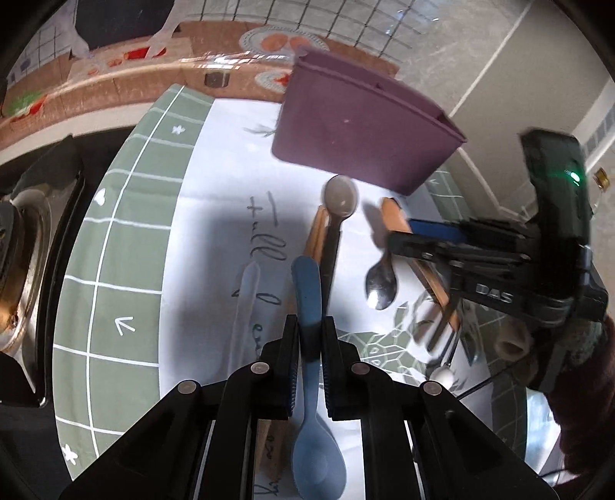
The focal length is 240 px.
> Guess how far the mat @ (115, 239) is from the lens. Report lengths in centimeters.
About 12.5 cm.
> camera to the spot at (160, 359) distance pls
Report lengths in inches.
About 4.4 in.
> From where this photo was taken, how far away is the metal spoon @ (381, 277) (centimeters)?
About 19.4 cm.
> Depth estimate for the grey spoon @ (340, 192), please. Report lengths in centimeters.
About 20.5 cm.
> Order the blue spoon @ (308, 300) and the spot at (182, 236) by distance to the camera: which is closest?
The blue spoon @ (308, 300).
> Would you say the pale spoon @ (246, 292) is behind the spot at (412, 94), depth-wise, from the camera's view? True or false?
False.
